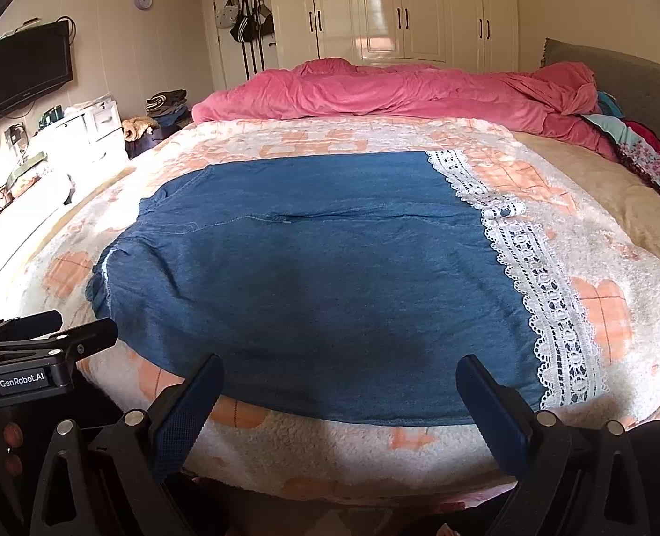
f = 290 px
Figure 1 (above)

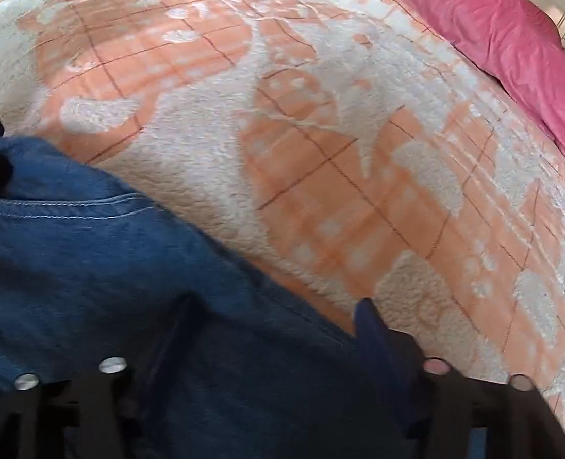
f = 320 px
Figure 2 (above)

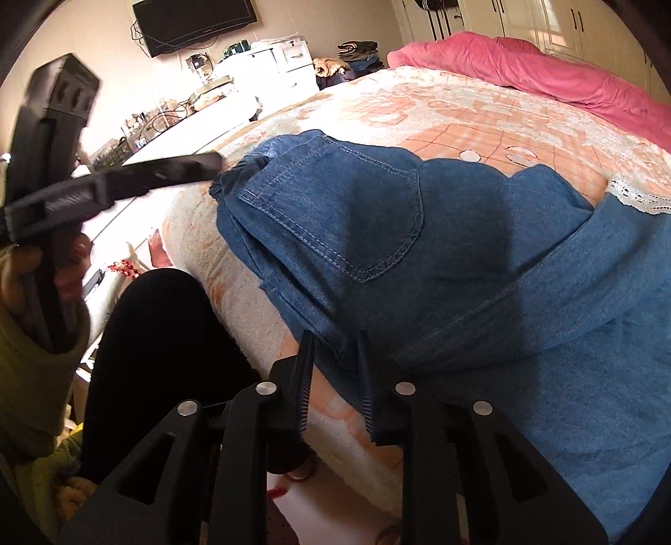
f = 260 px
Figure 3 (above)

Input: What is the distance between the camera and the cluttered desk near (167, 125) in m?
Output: 1.026 m
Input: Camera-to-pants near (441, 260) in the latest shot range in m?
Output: 0.127 m
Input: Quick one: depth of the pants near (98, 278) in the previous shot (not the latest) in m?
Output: 0.096 m
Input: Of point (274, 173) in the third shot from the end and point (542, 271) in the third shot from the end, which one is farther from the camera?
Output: point (274, 173) in the third shot from the end
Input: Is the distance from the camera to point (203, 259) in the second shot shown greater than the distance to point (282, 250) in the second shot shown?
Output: no
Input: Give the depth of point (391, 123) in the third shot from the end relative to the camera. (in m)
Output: 0.679 m
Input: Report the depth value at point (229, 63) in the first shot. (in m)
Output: 2.648 m
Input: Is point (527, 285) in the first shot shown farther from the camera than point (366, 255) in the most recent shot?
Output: yes
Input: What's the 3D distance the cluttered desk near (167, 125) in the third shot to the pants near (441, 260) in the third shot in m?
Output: 1.573 m
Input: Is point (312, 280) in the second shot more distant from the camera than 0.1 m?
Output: yes
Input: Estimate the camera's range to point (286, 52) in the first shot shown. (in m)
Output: 2.156 m
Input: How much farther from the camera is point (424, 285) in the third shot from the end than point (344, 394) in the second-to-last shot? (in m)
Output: 0.110 m
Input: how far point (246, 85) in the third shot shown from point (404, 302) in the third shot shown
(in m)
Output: 1.566 m
